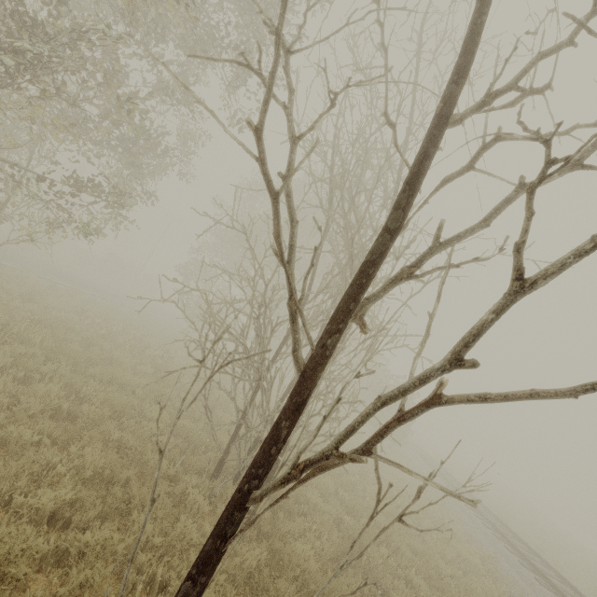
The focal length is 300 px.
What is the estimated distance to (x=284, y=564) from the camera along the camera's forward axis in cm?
477

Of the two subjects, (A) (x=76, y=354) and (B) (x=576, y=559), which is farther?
(B) (x=576, y=559)

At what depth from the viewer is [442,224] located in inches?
84.2

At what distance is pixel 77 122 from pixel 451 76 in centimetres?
1083

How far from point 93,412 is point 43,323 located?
6431 millimetres

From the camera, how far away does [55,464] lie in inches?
187

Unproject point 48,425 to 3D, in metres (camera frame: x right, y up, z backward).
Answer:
(-4.43, -2.26, -5.30)

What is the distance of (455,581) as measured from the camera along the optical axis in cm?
781

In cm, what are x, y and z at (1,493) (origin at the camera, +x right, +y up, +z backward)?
(-383, -252, -385)

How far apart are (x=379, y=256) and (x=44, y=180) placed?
887 cm

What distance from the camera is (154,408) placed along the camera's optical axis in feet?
25.3

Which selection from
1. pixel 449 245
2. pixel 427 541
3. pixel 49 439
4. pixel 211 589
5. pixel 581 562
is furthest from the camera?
pixel 581 562

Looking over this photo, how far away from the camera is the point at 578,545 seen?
23891 mm

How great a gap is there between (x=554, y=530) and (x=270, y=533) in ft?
110

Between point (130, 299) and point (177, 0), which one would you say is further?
point (130, 299)

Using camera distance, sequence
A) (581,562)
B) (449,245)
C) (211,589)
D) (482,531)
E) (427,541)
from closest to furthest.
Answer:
(449,245)
(211,589)
(427,541)
(482,531)
(581,562)

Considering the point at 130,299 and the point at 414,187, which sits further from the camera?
the point at 130,299

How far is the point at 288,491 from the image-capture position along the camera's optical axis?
1810 mm

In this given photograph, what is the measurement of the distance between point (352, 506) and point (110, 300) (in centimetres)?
2154

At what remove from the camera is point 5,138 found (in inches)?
221

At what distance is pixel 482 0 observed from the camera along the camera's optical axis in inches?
94.0

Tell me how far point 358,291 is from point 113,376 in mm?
8360
